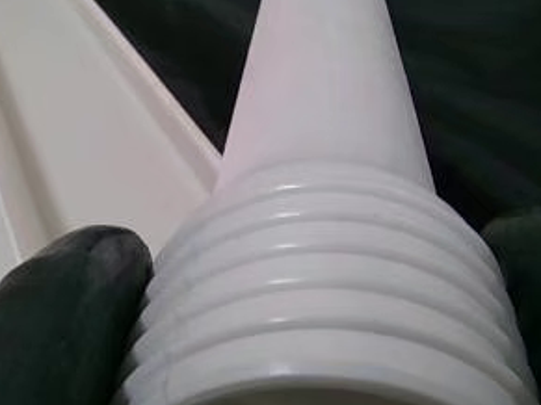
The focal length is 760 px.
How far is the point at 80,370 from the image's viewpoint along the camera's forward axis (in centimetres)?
6.7

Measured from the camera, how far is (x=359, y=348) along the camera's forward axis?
63 millimetres

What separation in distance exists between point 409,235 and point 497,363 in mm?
15

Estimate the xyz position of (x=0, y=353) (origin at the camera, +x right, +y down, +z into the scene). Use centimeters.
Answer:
(-2.3, 1.3, 6.4)

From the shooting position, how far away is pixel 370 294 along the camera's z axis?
68 millimetres

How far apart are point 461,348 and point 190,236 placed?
0.105ft

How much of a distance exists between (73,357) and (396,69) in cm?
8.9

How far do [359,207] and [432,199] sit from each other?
1.1 centimetres

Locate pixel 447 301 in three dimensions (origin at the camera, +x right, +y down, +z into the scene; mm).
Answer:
(16, 9, 70)

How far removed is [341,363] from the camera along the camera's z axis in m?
0.06

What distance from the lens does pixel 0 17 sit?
0.33m

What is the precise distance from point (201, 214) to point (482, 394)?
36mm

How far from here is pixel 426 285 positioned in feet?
0.23

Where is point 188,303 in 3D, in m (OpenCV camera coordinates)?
(-0.008, 0.010, 0.073)

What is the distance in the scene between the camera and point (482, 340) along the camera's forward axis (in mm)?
69

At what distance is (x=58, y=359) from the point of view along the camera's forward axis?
6.5 centimetres

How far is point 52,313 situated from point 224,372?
0.02 meters

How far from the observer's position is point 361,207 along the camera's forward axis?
77mm
